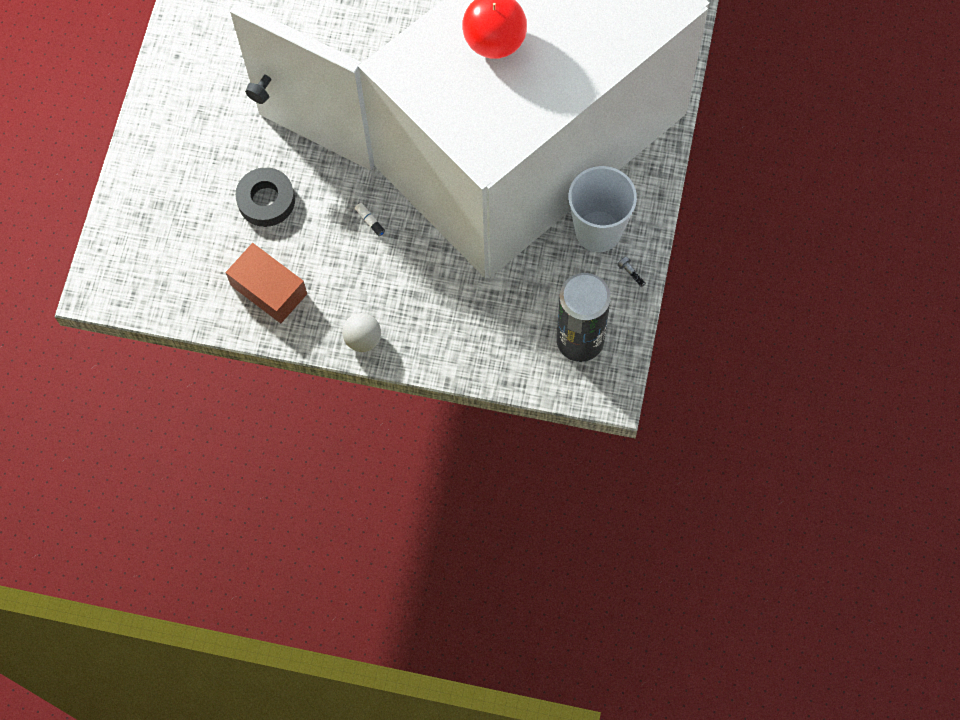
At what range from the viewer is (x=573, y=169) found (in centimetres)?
182.8

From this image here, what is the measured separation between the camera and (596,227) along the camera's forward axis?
1.821m

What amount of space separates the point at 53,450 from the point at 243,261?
0.810 metres

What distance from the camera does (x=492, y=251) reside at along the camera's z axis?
1838 millimetres

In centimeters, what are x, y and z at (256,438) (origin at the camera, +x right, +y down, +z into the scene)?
(-33.8, 11.9, 254.3)

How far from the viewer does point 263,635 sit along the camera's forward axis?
2439mm

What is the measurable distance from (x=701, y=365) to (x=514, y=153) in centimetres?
94.9

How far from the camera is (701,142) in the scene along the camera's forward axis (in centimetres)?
270.3

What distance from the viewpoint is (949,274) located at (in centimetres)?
261.8

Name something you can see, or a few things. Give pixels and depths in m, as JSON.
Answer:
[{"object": "bolt", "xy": [630, 270], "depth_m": 1.888}]

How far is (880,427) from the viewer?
253.3 centimetres

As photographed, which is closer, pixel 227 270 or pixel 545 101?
pixel 545 101

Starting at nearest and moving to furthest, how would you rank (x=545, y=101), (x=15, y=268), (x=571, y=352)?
(x=545, y=101) → (x=571, y=352) → (x=15, y=268)

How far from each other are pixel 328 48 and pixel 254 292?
0.943 feet

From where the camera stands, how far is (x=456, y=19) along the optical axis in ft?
5.756

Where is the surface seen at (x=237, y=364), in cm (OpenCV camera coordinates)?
(-37.2, 0.7, 258.4)

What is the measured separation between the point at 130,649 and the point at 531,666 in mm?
975

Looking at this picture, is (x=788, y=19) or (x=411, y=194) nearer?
(x=411, y=194)
